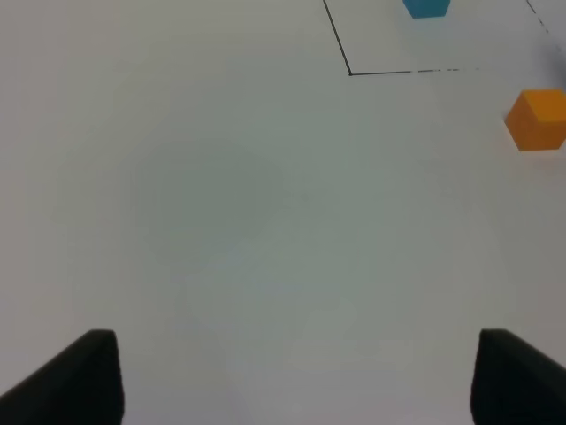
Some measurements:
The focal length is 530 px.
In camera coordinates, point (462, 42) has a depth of 56 cm.
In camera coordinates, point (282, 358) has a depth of 34 cm.
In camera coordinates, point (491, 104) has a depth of 50 cm.
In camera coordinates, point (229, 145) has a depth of 44 cm.
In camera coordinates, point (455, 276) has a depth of 39 cm.
